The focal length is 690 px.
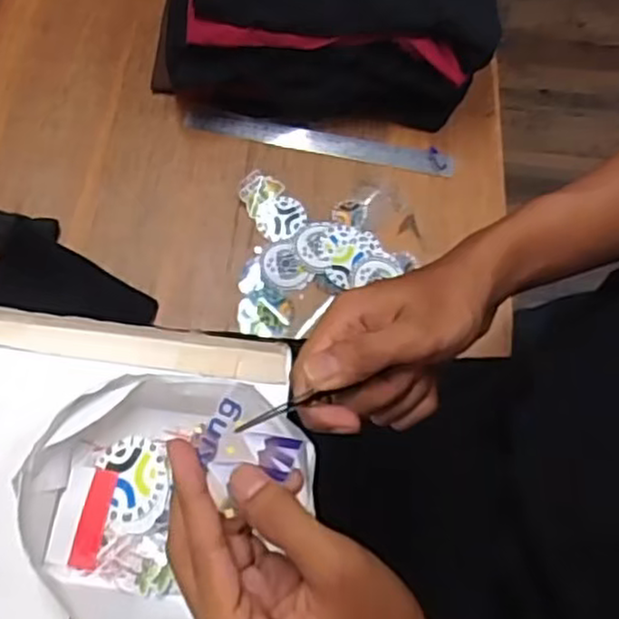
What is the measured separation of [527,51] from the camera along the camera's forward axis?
1.762m

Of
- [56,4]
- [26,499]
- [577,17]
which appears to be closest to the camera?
[26,499]

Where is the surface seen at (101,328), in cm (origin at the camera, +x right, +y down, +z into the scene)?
(-17.4, 1.0, 58.5)

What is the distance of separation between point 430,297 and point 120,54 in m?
0.625

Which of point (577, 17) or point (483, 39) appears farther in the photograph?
point (577, 17)

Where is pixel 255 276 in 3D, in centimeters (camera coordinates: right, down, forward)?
(-6.0, -4.2, 75.8)

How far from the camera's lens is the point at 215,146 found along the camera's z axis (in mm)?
798

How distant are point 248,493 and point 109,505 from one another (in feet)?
0.763

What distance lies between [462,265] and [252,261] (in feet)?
1.280

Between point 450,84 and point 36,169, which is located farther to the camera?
point 36,169

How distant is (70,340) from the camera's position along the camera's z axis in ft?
1.876

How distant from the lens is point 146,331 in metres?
0.589

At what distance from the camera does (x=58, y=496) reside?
20.65 inches

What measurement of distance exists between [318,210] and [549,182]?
1055 mm

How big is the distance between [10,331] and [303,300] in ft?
0.991

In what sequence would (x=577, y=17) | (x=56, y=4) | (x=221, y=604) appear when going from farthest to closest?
(x=577, y=17) → (x=56, y=4) → (x=221, y=604)

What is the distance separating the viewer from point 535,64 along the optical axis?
1.756 m

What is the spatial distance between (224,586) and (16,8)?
2.701ft

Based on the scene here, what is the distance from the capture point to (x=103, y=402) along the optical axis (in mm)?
514

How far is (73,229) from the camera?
30.53 inches

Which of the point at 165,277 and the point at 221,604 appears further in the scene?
the point at 165,277

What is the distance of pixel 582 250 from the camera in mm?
426

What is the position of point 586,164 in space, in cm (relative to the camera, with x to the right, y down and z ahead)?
(68.1, -36.9, 168.9)
